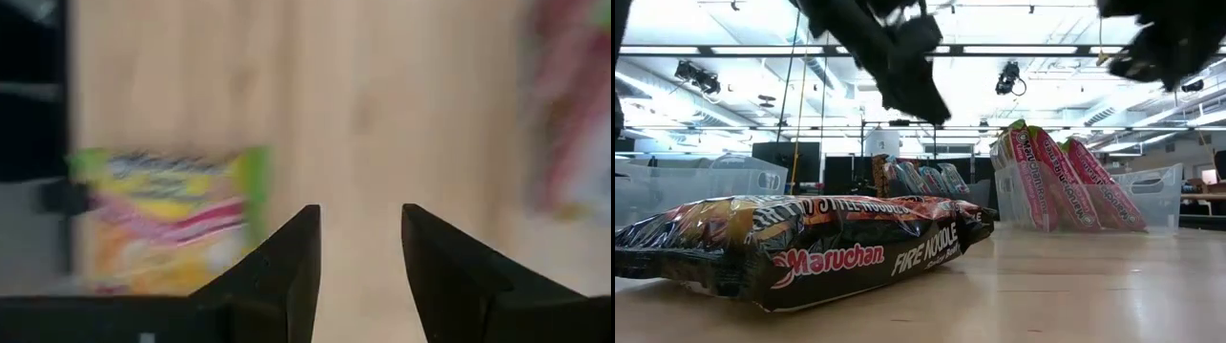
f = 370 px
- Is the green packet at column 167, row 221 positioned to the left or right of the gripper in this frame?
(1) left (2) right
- 1
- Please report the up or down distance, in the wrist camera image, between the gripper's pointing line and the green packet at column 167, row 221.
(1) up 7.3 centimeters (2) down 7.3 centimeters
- 2
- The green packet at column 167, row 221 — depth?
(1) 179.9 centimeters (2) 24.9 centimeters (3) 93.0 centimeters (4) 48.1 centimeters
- 2
